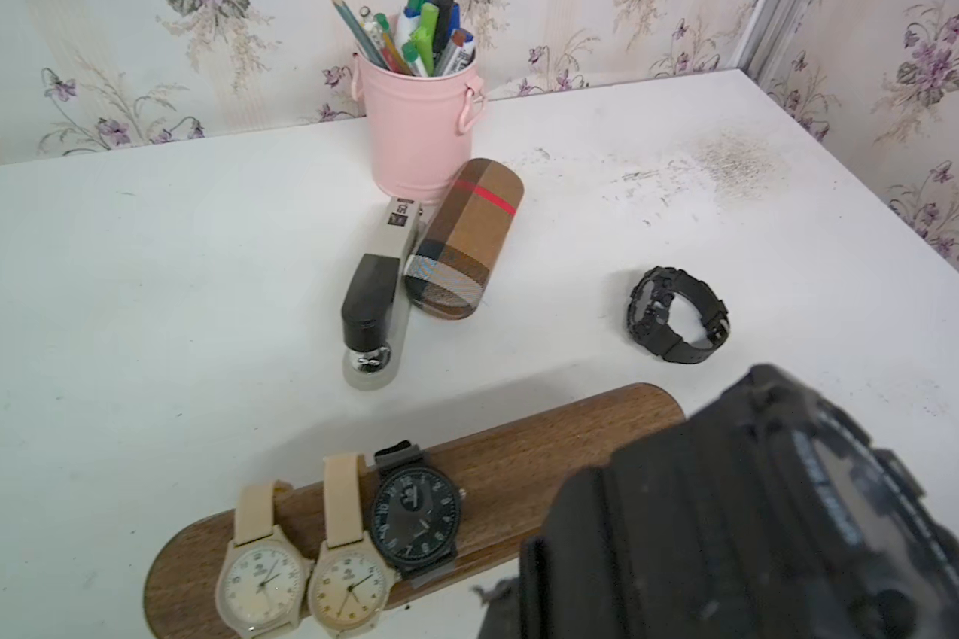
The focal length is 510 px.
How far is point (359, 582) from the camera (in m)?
0.209
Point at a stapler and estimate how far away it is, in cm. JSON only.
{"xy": [379, 304], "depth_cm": 32.2}
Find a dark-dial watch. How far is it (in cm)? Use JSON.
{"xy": [418, 499], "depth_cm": 22.5}
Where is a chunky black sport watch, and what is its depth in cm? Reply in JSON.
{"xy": [665, 279], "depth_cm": 38.2}
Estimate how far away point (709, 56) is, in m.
0.724
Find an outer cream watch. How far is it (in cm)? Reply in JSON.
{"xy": [263, 571], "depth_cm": 20.1}
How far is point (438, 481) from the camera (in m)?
0.229
